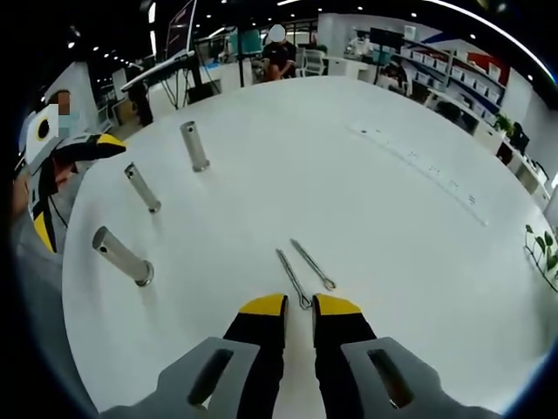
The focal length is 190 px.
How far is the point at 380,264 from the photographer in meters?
0.137

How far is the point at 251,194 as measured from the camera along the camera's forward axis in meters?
0.186

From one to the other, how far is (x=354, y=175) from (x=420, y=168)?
12.6 cm

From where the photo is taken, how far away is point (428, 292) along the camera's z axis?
116mm

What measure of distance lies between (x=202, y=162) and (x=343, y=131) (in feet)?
0.738

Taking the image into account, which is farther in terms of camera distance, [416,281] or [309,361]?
[416,281]

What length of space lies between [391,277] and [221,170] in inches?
8.52

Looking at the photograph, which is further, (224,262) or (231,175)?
(231,175)

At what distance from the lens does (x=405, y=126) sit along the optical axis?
0.332m

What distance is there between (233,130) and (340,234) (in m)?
0.250

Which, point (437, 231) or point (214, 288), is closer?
point (214, 288)

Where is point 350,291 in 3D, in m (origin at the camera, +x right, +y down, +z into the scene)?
(0.045, 0.058, 0.125)

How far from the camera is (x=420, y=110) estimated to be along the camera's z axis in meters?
0.472

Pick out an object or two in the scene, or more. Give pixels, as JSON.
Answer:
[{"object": "person", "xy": [279, 52]}]

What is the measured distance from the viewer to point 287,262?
140 millimetres

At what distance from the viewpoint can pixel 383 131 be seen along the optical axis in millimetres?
296

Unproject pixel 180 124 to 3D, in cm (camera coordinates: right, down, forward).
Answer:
(-25.6, -20.6, 33.6)

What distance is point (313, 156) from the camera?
0.229 metres
